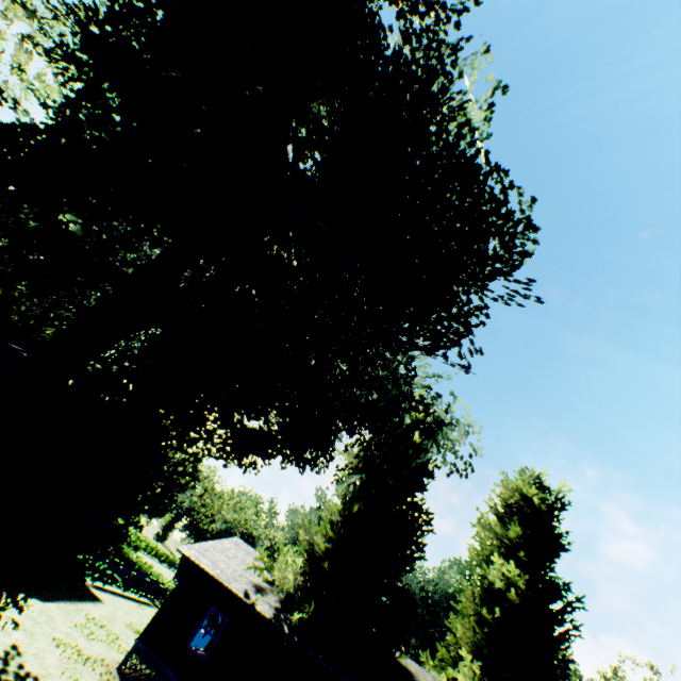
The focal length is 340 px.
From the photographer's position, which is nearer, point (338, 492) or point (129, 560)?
point (338, 492)

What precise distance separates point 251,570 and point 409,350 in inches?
585

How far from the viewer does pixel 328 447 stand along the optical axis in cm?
2017

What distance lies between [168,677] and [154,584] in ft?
70.1

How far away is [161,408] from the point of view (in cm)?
716

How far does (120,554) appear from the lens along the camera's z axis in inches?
1374

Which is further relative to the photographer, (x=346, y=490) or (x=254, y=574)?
(x=346, y=490)

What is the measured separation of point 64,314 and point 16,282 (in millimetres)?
3066

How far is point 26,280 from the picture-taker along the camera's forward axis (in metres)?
17.4

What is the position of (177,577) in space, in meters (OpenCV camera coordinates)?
(-28.26, 40.96, 58.91)

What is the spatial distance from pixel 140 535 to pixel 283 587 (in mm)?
67569

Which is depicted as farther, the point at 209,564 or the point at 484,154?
the point at 209,564

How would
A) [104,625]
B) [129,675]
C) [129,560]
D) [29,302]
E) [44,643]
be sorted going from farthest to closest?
[29,302], [129,560], [104,625], [129,675], [44,643]

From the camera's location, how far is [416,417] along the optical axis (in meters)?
24.9

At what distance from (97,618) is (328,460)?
47.8ft

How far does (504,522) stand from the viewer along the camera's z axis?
30.1m

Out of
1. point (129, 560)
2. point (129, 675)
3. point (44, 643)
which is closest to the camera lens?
point (44, 643)

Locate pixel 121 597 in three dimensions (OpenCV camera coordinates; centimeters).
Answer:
(-1643, 1930, 2558)

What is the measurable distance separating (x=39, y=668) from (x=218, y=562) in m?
7.26

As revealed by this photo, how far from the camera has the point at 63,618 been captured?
598 inches

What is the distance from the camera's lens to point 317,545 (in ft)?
62.2

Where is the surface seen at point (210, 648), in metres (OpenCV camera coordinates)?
(-5.67, 13.39, 14.80)

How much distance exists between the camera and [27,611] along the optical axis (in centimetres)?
1349
